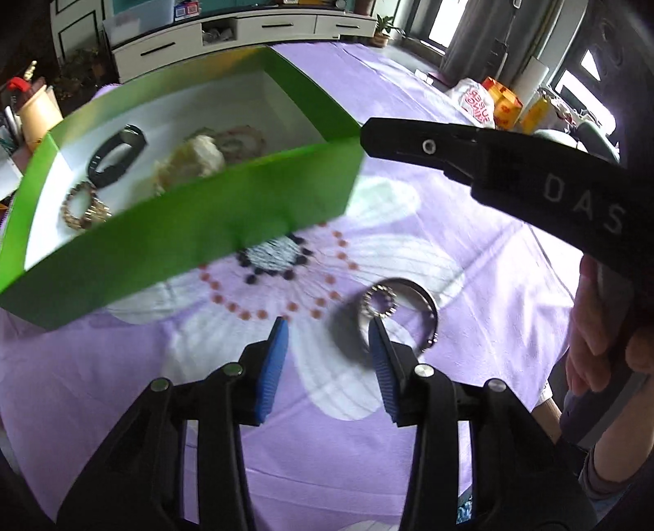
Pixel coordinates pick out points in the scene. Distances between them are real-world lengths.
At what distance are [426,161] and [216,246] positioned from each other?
124mm

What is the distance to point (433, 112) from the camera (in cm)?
31.0

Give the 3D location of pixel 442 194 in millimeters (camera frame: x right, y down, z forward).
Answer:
(113, -63, 222)

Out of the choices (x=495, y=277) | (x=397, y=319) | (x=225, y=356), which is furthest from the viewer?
(x=495, y=277)

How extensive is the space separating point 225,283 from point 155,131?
0.704ft

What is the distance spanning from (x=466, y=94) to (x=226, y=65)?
3.514 ft

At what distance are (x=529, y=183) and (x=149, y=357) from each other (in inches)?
7.70

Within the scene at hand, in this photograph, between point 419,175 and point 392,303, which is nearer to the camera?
point 392,303

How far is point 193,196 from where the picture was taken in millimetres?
100

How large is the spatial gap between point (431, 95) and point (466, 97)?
30.16 inches

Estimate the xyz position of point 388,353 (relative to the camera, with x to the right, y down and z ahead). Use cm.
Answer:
(2.3, 3.6, 8.9)

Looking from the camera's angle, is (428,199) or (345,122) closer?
(345,122)

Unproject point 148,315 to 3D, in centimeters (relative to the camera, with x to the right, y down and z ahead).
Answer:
(-11.8, 3.8, 13.2)

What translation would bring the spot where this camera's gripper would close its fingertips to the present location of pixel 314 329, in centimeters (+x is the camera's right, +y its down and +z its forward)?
(-0.8, 0.9, 1.9)

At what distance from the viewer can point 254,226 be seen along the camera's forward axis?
0.480ft

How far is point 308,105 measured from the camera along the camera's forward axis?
0.557 ft

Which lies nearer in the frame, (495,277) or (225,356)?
(225,356)

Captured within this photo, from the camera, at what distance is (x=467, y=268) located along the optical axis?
185mm

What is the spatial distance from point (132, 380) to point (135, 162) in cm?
20.2

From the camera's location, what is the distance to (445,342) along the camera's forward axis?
0.510ft

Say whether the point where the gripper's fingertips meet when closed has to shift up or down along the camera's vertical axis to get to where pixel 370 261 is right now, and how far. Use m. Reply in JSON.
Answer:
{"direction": "up", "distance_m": 0.033}

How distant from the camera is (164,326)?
0.132 meters

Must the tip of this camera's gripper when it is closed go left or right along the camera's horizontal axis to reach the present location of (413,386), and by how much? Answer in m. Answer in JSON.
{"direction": "right", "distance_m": 0.029}

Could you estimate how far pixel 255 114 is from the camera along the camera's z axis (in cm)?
23.5

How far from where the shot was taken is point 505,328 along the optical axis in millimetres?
165

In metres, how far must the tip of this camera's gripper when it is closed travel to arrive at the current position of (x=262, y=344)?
0.044

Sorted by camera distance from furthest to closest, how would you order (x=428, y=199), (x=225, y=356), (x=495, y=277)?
(x=428, y=199)
(x=495, y=277)
(x=225, y=356)
